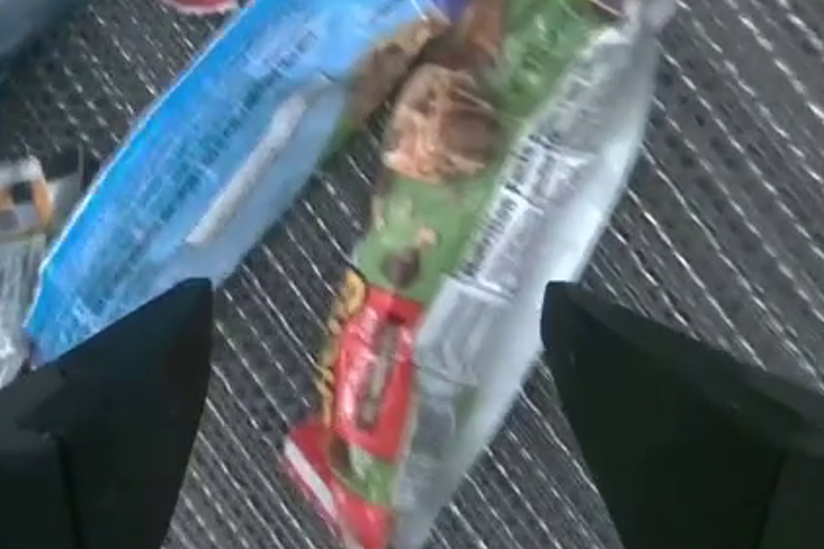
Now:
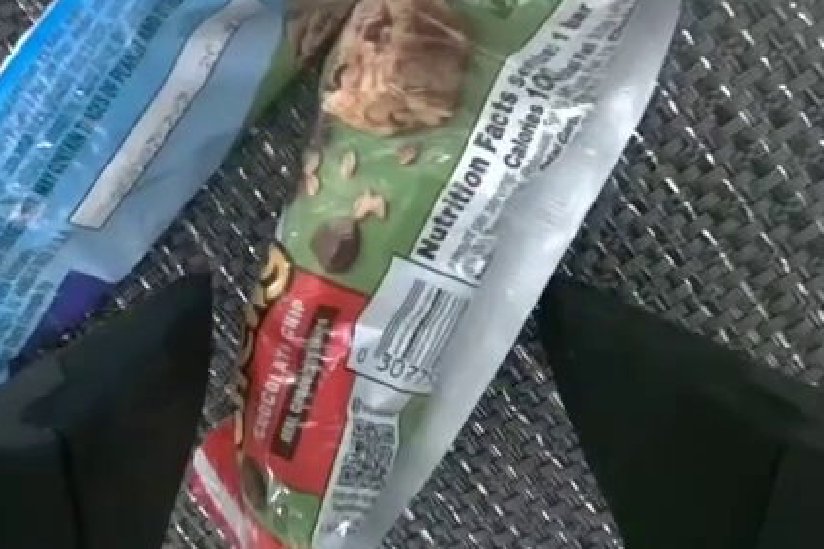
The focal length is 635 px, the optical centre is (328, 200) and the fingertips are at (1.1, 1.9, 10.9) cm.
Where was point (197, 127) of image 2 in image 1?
[281, 172]
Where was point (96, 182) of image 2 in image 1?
[206, 212]
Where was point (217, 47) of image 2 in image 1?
[298, 114]
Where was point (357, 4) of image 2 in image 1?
[406, 84]
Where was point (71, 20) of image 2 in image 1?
[194, 93]
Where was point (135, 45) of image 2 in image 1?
[241, 112]
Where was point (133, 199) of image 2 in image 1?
[231, 226]
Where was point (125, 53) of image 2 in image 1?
[233, 118]
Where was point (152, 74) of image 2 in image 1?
[252, 133]
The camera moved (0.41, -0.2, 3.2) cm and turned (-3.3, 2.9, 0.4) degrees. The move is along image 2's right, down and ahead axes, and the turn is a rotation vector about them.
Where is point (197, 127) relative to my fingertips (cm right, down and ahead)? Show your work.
Match in image 1: (281, 172)
Lens distortion: small
With the camera's turn undone = (281, 172) rotated by (3.3, -2.9, -0.4) degrees = (248, 135)
Parallax in x = 248 - 197 = 51 px
Pixels from centre = 248 - 328 = -80 px
Depth = (focal length · move right - pixels from centre · move ahead) / parallax = (635 · 0.41 - (-80) · 3.2) / 51 = (260.35 - (-256)) / 51 = 516.35 / 51 = 10.1 cm
Right of the camera = (x - centre x) · depth / focal length = (197 - 328) · 10.1 / 635 = -2.1 cm
Down from the camera = (y - centre y) · depth / focal length = (127 - 200) · 10.1 / 635 = -1.2 cm
Offset = (right, down, depth) - fingertips = (-2.1, -1.2, 10.1) - (1.1, 1.9, 10.9) = (-3.2, -3.1, -0.8) cm
Between the fingers? no
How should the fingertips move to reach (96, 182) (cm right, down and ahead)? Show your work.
Match in image 1: (206, 212)
Lens distortion: small
With the camera's turn undone = (206, 212) rotated by (3.3, -2.9, -0.4) degrees = (172, 176)
Parallax in x = 172 - 96 = 76 px
Pixels from centre = 172 - 328 = -156 px
Depth = (focal length · move right - pixels from centre · move ahead) / parallax = (635 · 0.41 - (-156) · 3.2) / 76 = (260.35 - (-499.2)) / 76 = 759.55 / 76 = 10.0 cm
Right of the camera = (x - centre x) · depth / focal length = (96 - 328) · 10.0 / 635 = -3.7 cm
Down from the camera = (y - centre y) · depth / focal length = (182 - 200) · 10.0 / 635 = -0.3 cm
Offset = (right, down, depth) - fingertips = (-3.7, -0.3, 10.0) - (1.1, 1.9, 10.9) = (-4.8, -2.2, -0.9) cm
Between the fingers? no
